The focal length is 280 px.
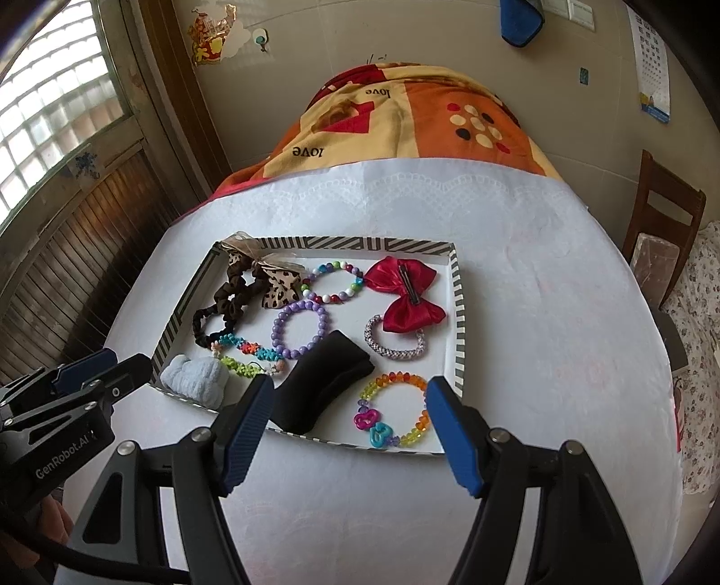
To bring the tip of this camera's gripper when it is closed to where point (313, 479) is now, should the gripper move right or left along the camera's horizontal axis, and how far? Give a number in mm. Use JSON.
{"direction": "left", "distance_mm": 31}

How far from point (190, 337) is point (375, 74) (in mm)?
635

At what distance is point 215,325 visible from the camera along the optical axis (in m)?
0.323

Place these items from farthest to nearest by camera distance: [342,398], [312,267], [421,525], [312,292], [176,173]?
[176,173] → [312,267] → [312,292] → [342,398] → [421,525]

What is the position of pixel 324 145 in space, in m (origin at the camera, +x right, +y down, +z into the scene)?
(-0.040, -0.281, 0.418)

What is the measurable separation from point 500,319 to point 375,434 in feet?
0.592

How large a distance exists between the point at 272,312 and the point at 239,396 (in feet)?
0.352

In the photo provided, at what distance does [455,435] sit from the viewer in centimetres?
8.2

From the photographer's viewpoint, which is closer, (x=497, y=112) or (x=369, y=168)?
(x=369, y=168)

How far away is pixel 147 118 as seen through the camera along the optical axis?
0.423m

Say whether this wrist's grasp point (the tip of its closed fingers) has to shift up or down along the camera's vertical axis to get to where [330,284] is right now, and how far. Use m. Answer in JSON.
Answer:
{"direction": "up", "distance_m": 0.064}

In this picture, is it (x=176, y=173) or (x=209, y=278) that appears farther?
(x=176, y=173)

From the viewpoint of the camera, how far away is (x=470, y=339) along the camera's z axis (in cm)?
26.4

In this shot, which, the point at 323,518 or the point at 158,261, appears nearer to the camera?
the point at 323,518

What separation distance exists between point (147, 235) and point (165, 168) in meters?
0.188

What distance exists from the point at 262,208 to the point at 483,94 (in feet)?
1.742

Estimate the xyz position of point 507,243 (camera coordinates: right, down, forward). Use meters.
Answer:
(0.216, -0.086, 0.321)

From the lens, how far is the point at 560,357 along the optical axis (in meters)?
0.229

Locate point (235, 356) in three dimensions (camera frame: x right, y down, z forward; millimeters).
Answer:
(-127, 55, 293)

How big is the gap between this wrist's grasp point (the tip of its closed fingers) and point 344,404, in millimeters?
125

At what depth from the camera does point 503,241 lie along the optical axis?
1.060ft

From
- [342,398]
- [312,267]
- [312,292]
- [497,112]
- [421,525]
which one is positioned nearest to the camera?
[421,525]

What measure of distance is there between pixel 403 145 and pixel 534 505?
495 millimetres

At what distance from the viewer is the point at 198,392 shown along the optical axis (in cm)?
22.9

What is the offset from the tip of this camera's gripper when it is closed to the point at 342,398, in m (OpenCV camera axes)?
(-0.006, 0.048, 0.118)

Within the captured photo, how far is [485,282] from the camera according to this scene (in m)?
0.302

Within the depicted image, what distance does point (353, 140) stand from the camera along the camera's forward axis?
1.329ft
